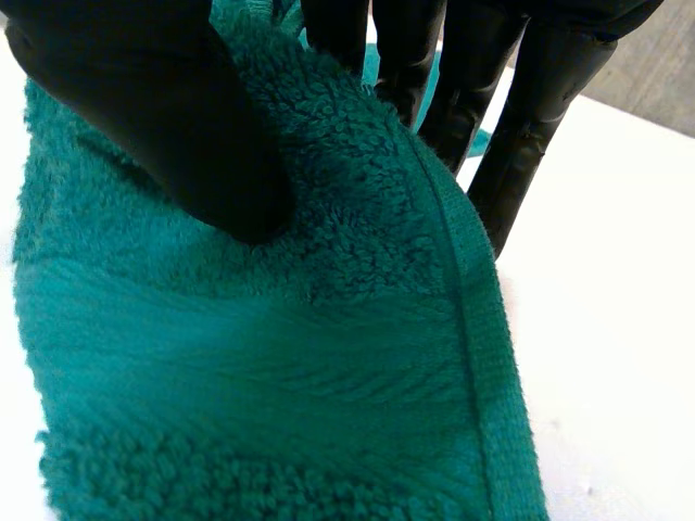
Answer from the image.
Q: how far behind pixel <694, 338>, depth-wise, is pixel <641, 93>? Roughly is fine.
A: 15 inches.
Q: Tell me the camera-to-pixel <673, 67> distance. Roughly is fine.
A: 21 inches.
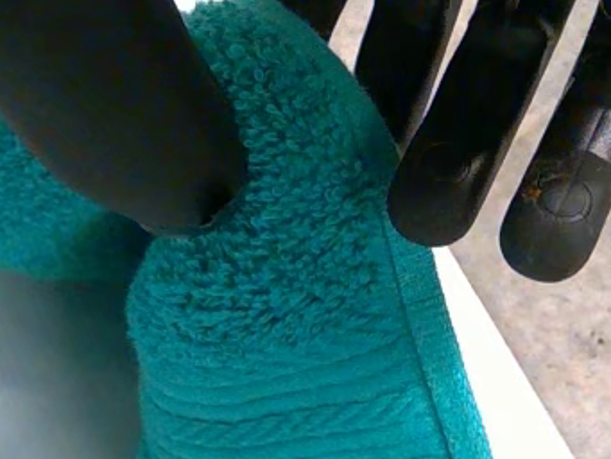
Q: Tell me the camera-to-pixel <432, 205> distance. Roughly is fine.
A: 5 inches.
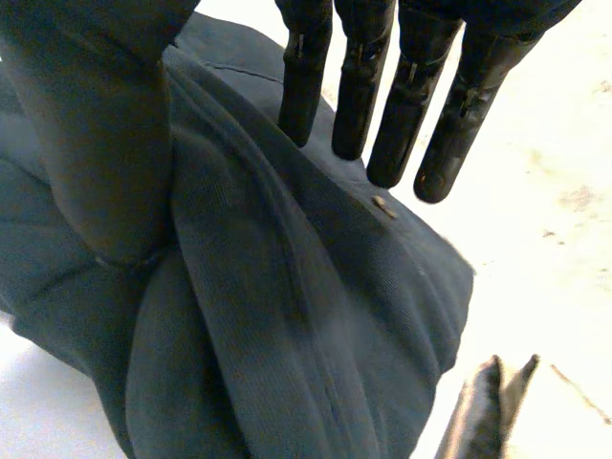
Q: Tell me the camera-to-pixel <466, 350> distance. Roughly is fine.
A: 13 inches.
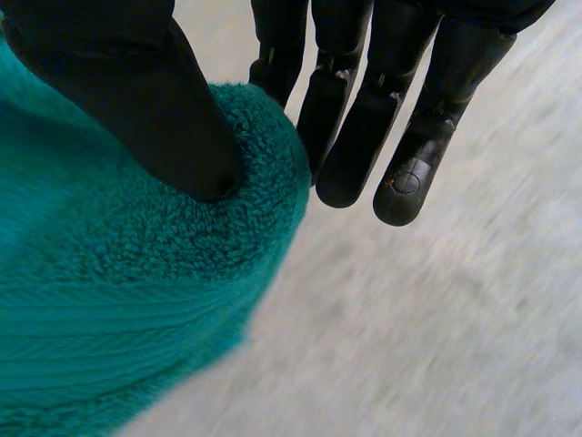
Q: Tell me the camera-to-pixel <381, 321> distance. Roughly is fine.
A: 19 inches.
